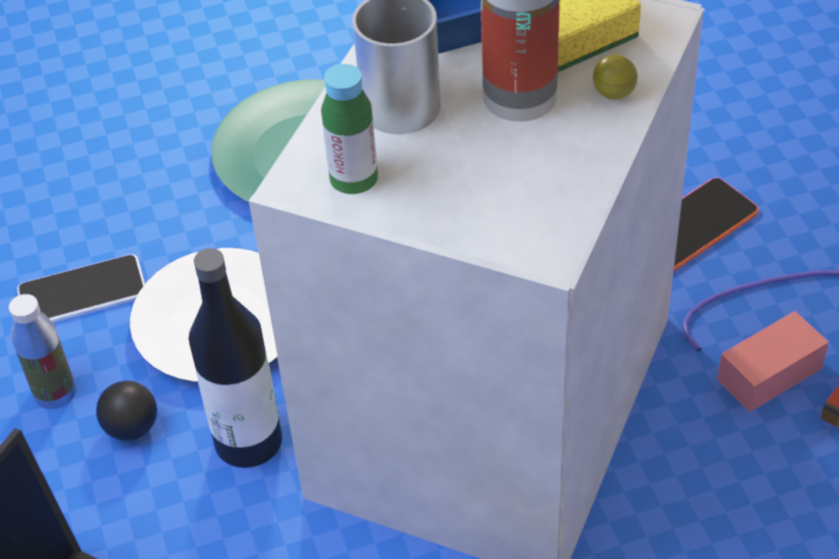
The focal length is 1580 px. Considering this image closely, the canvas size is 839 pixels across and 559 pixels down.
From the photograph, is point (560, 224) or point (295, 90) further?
point (295, 90)

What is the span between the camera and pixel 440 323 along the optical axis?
1.366 metres

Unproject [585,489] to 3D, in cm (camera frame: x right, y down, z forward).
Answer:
(17.0, 21.4, 160.6)

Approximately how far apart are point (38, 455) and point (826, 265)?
37.01 inches

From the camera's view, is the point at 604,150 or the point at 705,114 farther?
the point at 705,114

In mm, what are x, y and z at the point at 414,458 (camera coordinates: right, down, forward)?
(-5, 175, 1545)

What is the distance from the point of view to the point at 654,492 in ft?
5.517

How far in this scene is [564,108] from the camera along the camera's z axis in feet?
4.614

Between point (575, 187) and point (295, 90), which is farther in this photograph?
point (295, 90)

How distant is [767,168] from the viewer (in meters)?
1.990

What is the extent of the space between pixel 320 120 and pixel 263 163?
0.629 meters

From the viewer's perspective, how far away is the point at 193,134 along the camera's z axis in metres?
2.078

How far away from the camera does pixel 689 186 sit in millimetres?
1975

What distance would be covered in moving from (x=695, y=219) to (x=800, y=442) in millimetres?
337

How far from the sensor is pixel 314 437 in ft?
5.226

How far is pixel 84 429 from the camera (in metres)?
1.770

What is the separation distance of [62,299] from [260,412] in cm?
36.1
